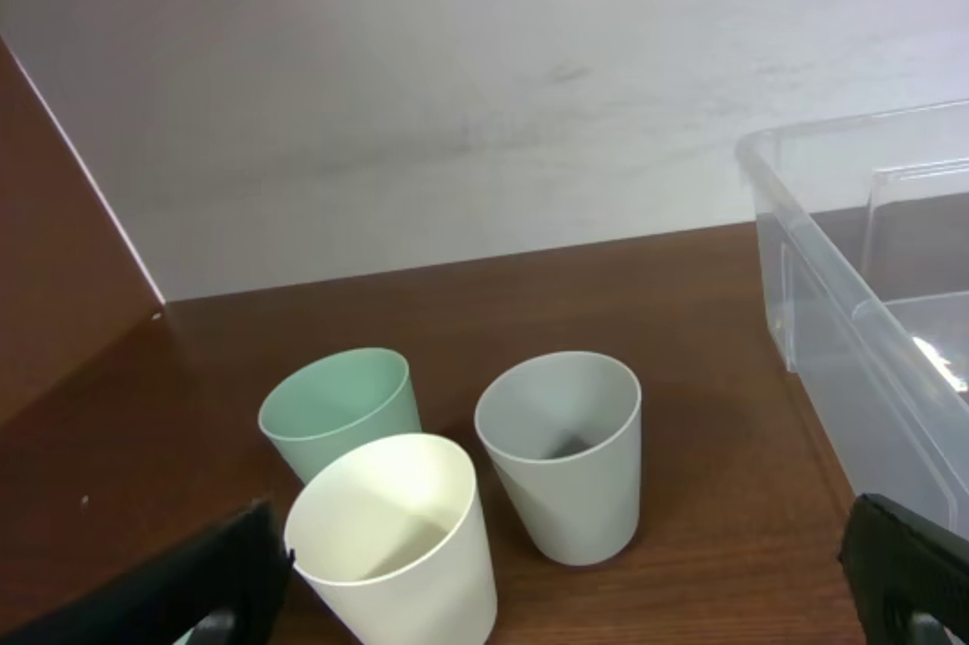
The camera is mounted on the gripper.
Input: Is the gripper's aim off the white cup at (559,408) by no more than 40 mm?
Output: No
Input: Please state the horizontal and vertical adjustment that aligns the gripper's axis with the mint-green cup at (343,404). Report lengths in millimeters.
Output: 134 mm to the left, then 124 mm down
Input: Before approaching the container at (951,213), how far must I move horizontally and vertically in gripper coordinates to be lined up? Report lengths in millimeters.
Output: 261 mm to the right, then 35 mm down
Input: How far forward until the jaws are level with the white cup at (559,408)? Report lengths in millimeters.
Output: 188 mm
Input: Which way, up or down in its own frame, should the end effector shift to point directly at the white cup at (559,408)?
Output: Down
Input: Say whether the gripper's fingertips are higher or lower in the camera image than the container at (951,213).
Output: Lower
